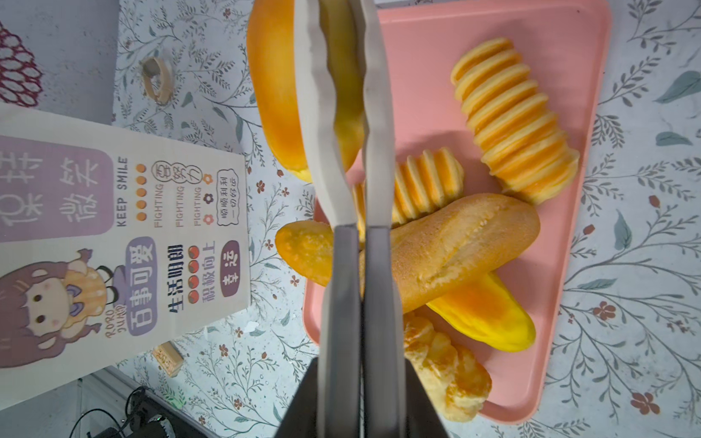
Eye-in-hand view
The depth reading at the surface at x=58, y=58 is 21.8in.
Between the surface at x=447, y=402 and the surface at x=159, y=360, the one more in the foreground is the surface at x=447, y=402.
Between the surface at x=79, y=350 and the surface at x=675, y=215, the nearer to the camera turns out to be the surface at x=675, y=215.
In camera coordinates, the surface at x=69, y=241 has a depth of 9.8in.
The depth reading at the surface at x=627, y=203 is 9.3in.
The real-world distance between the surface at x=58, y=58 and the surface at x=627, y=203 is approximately 35.2in.
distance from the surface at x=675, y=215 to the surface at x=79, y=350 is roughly 20.2in
